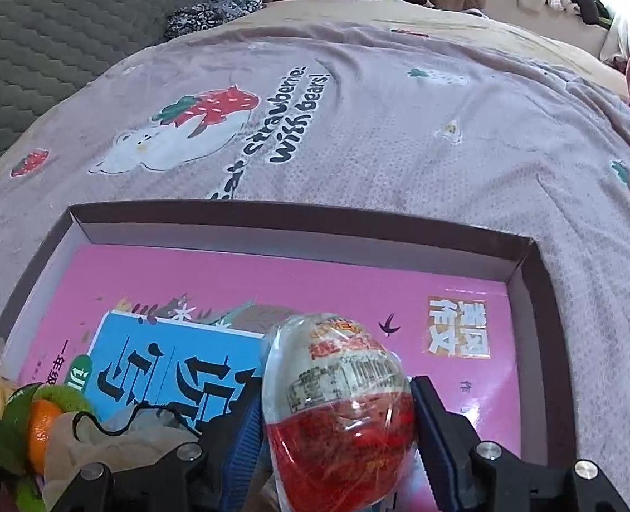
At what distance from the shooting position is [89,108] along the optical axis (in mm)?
406

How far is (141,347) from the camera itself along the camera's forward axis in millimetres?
160

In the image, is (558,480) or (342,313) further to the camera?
(342,313)

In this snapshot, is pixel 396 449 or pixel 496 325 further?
pixel 496 325

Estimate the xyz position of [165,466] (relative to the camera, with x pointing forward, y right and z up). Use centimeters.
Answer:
(6.4, -3.7, -4.8)

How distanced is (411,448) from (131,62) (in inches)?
30.70

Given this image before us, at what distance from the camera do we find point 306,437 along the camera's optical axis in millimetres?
87

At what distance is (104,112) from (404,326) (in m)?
0.47

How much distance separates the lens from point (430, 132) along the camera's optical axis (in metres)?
0.27

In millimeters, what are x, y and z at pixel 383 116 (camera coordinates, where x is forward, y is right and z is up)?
(294, 61, 131)

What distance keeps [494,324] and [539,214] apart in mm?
110

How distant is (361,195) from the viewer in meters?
0.23

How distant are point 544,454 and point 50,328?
0.28 m

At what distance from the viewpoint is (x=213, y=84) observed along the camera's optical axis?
1.232 ft

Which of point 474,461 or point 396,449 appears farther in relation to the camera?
point 396,449

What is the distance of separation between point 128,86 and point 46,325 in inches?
16.61

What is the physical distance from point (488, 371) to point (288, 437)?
10.0 centimetres

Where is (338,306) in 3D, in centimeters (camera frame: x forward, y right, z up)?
(16.7, 1.1, -2.5)

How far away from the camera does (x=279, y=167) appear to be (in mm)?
250

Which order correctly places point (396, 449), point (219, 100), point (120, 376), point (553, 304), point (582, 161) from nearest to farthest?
point (396, 449) < point (553, 304) < point (120, 376) < point (582, 161) < point (219, 100)

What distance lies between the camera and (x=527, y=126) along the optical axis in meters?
0.28

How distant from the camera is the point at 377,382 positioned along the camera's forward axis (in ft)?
0.31

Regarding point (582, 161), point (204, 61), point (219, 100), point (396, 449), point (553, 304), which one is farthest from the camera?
point (204, 61)
